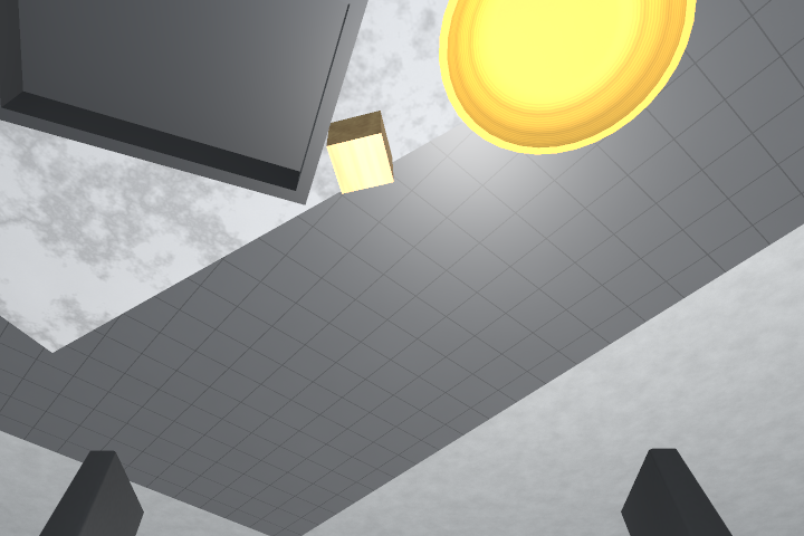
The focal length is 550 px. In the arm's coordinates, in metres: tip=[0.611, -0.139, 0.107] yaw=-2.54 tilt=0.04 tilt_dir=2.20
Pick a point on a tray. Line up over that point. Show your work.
Tray: pixel (176, 80)
Where the gripper would land: (374, 169)
Offset right in the picture ≈ -0.079 m
Offset up in the picture ≈ 0.030 m
Picture right, in the arm's axes = (cos(yaw), sin(yaw)) = (cos(-2.54), sin(-2.54)) = (-0.824, -0.566)
Picture up, in the arm's axes = (-sin(yaw), cos(yaw)) = (0.566, -0.824)
Move = offset right * picture right + offset up * picture up = -0.079 * (-0.824, -0.566) + 0.030 * (0.566, -0.824) = (0.082, 0.020) m
Target = tip + move = (0.611, -0.139) + (0.082, 0.020) = (0.693, -0.119) m
Distance to move = sqrt(0.082^2 + 0.020^2) = 0.084 m
Lined up before moving (within 0.02 m)? 0.084 >= 0.02, so no
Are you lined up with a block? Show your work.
Block: pixel (360, 152)
Where the gripper would land: (374, 169)
Offset right in the picture ≈ -0.006 m
Offset up in the picture ≈ 0.008 m
Picture right, in the arm's axes = (cos(yaw), sin(yaw)) = (cos(-2.54), sin(-2.54)) = (-0.824, -0.566)
Picture up, in the arm's axes = (-sin(yaw), cos(yaw)) = (0.566, -0.824)
Move = offset right * picture right + offset up * picture up = -0.006 * (-0.824, -0.566) + 0.008 * (0.566, -0.824) = (0.009, -0.003) m
Target = tip + move = (0.611, -0.139) + (0.009, -0.003) = (0.620, -0.142) m
Distance to move = sqrt(0.009^2 + (-0.003)^2) = 0.009 m
Lined up (within 0.02 m)? 0.009 < 0.02, so yes
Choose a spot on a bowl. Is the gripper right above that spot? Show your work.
Bowl: pixel (557, 66)
Where the gripper would land: (374, 169)
Offset right in the picture ≈ 0.071 m
Offset up in the picture ≈ 0.033 m
Picture right, in the arm's axes = (cos(yaw), sin(yaw)) = (cos(-2.54), sin(-2.54)) = (-0.824, -0.566)
Picture up, in the arm's axes = (-sin(yaw), cos(yaw)) = (0.566, -0.824)
Move = offset right * picture right + offset up * picture up = 0.071 * (-0.824, -0.566) + 0.033 * (0.566, -0.824) = (-0.040, -0.067) m
Target = tip + move = (0.611, -0.139) + (-0.040, -0.067) = (0.571, -0.206) m
Distance to move = sqrt((-0.040)^2 + (-0.067)^2) = 0.078 m
Lined up (within 0.02 m)? 0.078 >= 0.02, so no
